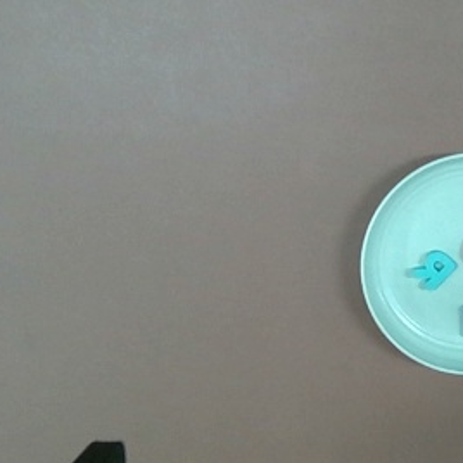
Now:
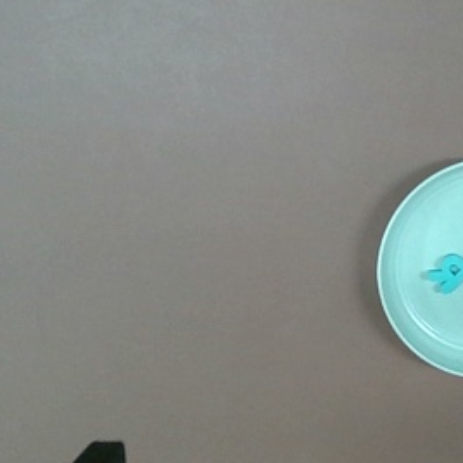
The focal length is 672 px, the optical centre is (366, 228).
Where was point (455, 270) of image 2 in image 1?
[439, 266]
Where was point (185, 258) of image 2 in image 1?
[169, 262]
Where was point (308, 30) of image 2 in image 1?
[284, 30]
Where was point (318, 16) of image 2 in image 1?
[294, 16]
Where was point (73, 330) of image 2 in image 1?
[59, 338]
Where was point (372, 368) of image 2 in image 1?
[360, 367]
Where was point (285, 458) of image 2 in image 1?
[276, 460]
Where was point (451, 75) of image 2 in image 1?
[429, 71]
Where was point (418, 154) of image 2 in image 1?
[399, 151]
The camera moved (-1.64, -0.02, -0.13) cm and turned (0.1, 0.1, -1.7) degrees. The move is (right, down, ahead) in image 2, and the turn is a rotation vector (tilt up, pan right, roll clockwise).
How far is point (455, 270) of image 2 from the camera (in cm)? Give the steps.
Same point in image 1: (439, 266)
Lens distortion: small
Corrected for the turn = (439, 266) rotated by (-0.1, -0.1, 1.7) degrees = (437, 269)
Parallax in x = 437 - 455 = -18 px
Pixels from centre = 437 - 366 = 71 px
Depth = (focal length * move right - pixels from centre * move ahead) / parallax = (672 * (-1.64) - 71 * (-0.13)) / (-18) = (-1102.08 - (-9.23)) / (-18) = -1092.85 / (-18) = 60.7 cm
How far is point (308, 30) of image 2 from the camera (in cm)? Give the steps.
Same point in image 1: (284, 30)
Lens distortion: small
Corrected for the turn = (284, 30) rotated by (-0.1, -0.1, 1.7) degrees = (289, 29)
Parallax in x = 289 - 308 = -19 px
Pixels from centre = 289 - 366 = -77 px
Depth = (focal length * move right - pixels from centre * move ahead) / parallax = (672 * (-1.64) - (-77) * (-0.13)) / (-19) = (-1102.08 - 10.01) / (-19) = -1112.09 / (-19) = 58.5 cm
